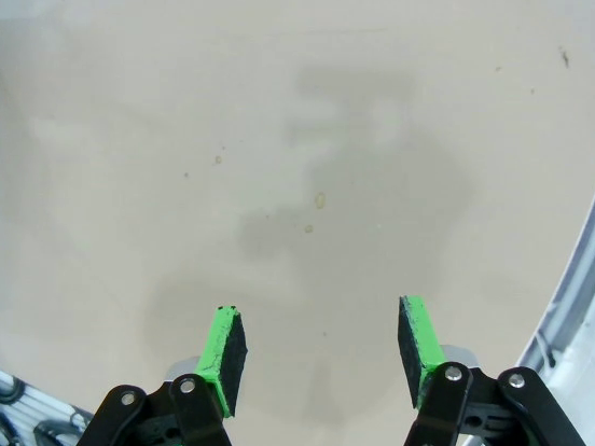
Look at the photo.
Has the spot at pixel (489, 165) got more than 20 cm of space between it and the camera? True or false? Answer: true
So how far away from us is the spot at pixel (488, 167) in this picture? Use cm. Leave out the unit. Answer: 27.2
Which is farther away in this picture, the spot at pixel (33, 435) or the spot at pixel (516, 357)? Answer: spot at pixel (33, 435)
How much farther off is the spot at pixel (267, 203) than the spot at pixel (168, 434)? Use cm. Leave out the unit. Answer: 18.8
what is distance between the spot at pixel (99, 284) and the spot at pixel (489, 165)
Use cm. Leave out the unit. Answer: 33.2
Could you estimate how far the spot at pixel (99, 284) is from the camera? Use cm. Leave out the unit. Answer: 30.2
